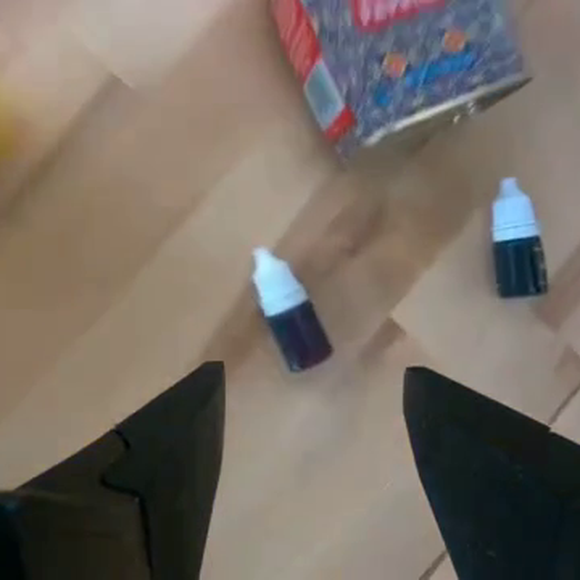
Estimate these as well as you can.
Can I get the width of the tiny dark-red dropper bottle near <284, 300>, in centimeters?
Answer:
1.8
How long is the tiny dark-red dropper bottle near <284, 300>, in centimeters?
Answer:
4.9
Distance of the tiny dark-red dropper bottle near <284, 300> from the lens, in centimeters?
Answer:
19.6
